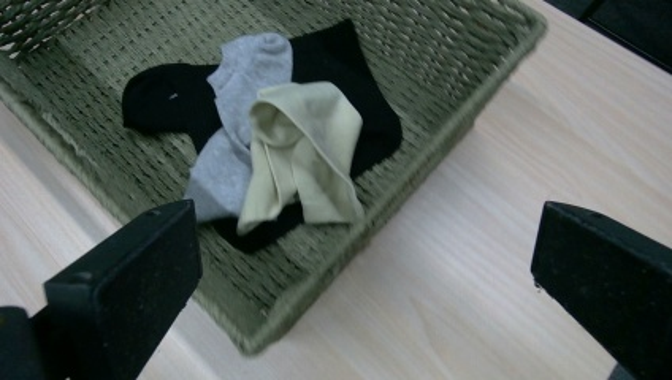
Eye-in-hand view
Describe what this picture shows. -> A green woven basket holding black, grey and cream socks sits on a light wood-look surface, with dark gripper fingers at the edges.
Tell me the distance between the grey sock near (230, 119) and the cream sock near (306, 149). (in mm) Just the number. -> 67
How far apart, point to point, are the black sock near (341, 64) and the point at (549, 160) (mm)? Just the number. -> 212
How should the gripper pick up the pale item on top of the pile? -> Pinch a loose fold and lift gently.
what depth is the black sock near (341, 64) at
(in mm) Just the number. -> 334
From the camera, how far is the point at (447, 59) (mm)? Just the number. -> 286
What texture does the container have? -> It has a woven texture.
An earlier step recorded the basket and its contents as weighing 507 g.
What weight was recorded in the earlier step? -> The recorded weight was 507 g.
